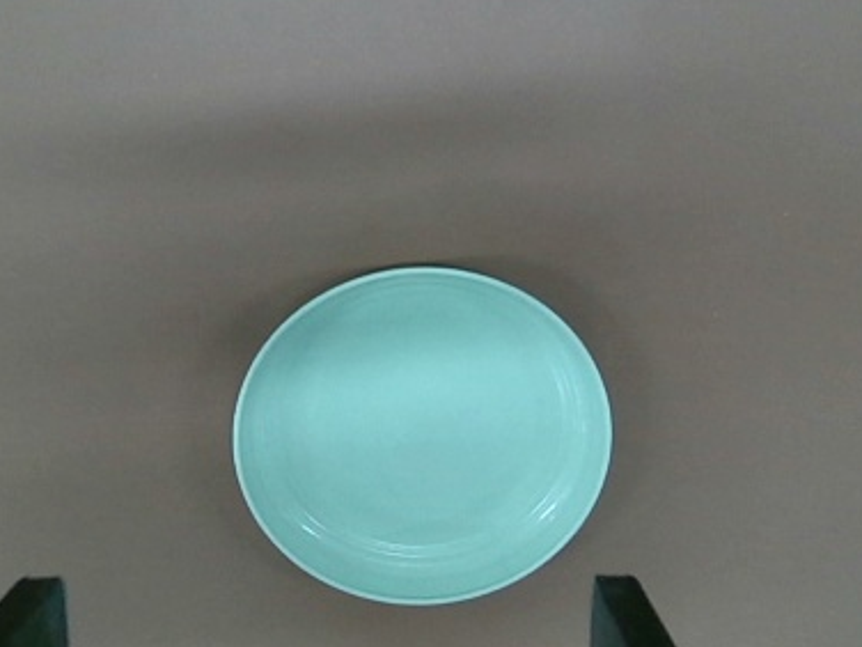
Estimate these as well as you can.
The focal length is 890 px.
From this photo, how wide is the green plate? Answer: 196 millimeters
